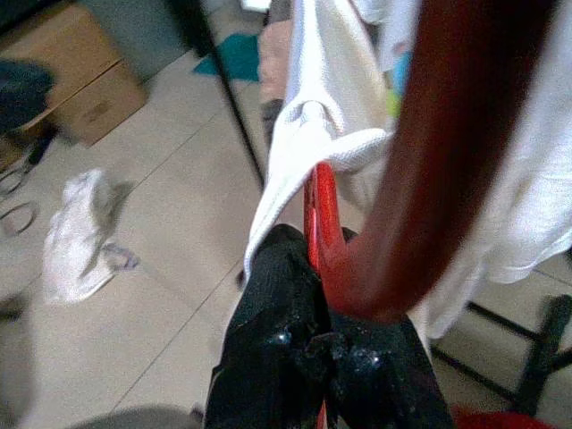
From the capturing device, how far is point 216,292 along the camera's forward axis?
955 millimetres

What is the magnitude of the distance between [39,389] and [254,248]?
1138 mm

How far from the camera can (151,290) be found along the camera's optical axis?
3.310 feet

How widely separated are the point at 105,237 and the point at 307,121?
1.182 meters

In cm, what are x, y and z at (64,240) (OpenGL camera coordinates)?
(-67.8, -9.4, -109.8)

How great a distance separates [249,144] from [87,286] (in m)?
0.699

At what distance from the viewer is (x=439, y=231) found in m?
0.072

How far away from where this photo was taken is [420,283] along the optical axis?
0.077 meters

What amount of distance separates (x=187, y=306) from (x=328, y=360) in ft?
3.152

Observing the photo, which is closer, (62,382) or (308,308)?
(308,308)

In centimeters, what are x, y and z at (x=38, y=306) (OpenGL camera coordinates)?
(-74.3, -28.9, -107.6)

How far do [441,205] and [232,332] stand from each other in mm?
47

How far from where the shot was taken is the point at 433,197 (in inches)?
2.77

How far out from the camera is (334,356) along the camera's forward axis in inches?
2.36

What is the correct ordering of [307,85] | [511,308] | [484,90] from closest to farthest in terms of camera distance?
[484,90], [307,85], [511,308]

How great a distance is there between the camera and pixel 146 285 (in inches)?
40.23

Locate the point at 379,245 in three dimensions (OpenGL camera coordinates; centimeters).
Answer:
(2.0, -0.8, -7.7)

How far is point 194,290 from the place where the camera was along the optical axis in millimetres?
974

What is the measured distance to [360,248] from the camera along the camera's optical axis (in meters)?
0.079

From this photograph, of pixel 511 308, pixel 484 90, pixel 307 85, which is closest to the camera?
pixel 484 90

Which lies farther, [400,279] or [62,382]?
[62,382]

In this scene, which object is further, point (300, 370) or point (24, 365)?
point (24, 365)

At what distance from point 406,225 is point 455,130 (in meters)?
0.021
